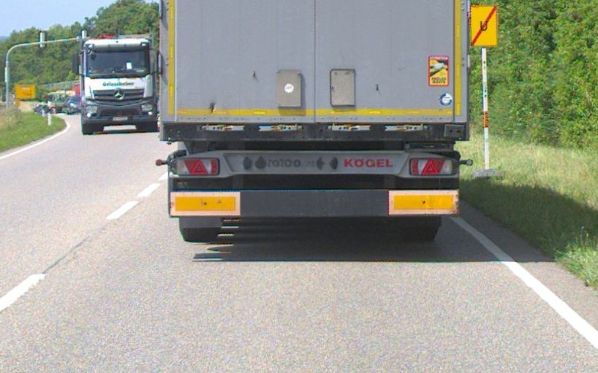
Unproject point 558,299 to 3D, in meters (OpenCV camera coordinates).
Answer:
(1.81, 0.78, 17.44)

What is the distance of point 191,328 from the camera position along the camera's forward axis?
50.5 ft

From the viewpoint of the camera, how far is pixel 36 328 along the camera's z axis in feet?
50.3

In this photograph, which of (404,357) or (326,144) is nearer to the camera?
(404,357)

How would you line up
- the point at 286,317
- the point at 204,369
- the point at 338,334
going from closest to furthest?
the point at 204,369 → the point at 338,334 → the point at 286,317

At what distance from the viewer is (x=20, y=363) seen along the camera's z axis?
13.4 meters

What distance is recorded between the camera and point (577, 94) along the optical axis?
4734cm

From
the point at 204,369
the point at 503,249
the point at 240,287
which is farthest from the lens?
the point at 503,249

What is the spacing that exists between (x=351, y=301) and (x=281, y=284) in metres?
1.45

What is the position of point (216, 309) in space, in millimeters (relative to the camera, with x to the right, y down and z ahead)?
(-541, 806, 16602)

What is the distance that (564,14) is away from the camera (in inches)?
1955

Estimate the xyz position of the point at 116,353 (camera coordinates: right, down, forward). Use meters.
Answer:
(-1.02, 0.93, 14.01)

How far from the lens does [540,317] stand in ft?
53.1

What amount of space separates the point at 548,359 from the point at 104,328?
9.49 ft

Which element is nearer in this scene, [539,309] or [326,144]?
[539,309]

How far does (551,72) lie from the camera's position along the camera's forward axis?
5310 centimetres

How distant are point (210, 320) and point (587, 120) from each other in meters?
30.7

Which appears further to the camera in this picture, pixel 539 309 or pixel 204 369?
pixel 539 309

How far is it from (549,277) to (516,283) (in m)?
0.86

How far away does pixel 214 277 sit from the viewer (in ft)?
64.1

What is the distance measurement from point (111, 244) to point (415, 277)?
4.09 meters

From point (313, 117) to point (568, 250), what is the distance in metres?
3.23

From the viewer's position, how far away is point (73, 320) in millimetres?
15832
